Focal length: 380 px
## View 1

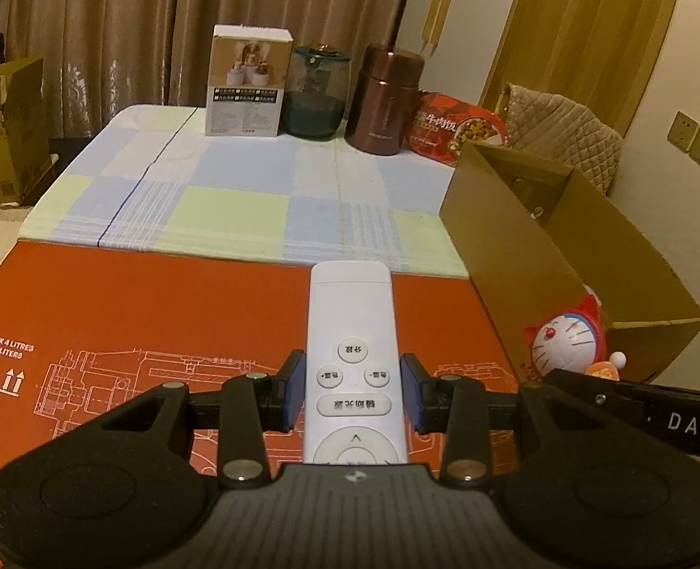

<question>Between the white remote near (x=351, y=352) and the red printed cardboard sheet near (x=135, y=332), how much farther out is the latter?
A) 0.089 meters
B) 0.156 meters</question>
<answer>B) 0.156 meters</answer>
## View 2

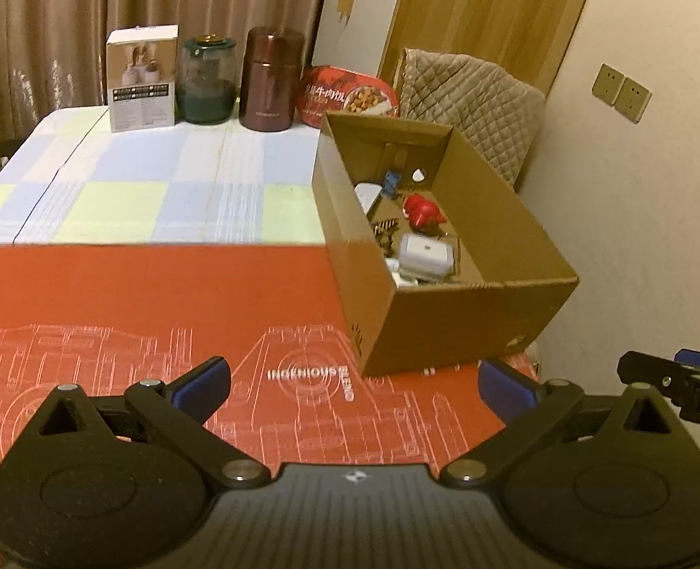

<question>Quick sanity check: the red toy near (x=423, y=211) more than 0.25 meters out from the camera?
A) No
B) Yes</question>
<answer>B) Yes</answer>
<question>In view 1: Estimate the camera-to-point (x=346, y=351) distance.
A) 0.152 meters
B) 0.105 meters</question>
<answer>A) 0.152 meters</answer>
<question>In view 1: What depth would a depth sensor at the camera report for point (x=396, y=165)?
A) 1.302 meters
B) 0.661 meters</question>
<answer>B) 0.661 meters</answer>
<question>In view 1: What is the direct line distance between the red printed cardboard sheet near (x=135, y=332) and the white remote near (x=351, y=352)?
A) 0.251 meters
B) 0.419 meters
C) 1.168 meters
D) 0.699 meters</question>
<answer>A) 0.251 meters</answer>
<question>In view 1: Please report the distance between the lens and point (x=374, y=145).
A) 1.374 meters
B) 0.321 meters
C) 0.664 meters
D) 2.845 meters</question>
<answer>C) 0.664 meters</answer>
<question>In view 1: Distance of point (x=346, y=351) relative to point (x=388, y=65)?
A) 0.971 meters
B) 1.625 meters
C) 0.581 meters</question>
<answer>C) 0.581 meters</answer>
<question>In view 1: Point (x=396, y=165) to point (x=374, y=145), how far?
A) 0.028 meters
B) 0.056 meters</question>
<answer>B) 0.056 meters</answer>
